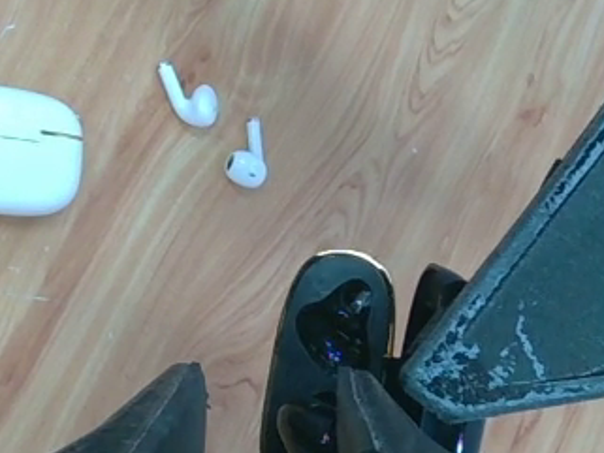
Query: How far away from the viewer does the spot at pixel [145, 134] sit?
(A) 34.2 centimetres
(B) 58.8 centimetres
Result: A
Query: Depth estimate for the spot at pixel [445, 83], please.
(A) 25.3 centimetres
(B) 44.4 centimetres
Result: B
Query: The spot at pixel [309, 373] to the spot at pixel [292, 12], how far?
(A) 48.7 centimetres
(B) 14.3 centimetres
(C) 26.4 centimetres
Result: C
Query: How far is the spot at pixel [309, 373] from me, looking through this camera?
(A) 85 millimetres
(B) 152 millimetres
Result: B
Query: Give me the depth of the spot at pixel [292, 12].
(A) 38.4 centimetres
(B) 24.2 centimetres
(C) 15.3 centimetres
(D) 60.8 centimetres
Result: A
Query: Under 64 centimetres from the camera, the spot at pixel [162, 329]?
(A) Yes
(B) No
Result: A
